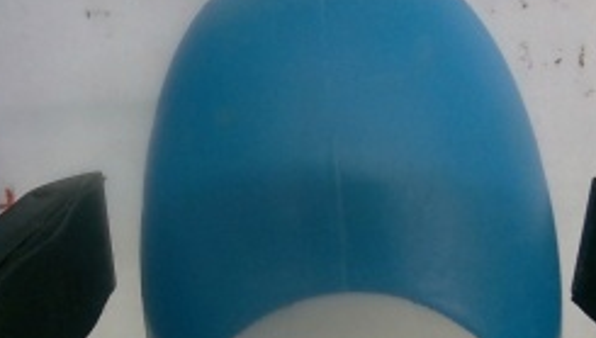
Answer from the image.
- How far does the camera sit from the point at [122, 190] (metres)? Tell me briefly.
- Maybe 0.232 meters.
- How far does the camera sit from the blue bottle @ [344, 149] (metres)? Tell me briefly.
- Maybe 0.076 meters.
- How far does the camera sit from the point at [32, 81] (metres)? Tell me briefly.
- Maybe 0.220 meters.
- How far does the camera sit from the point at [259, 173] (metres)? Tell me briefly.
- Maybe 0.077 meters.
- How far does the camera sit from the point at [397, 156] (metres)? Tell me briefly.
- Maybe 0.076 meters.
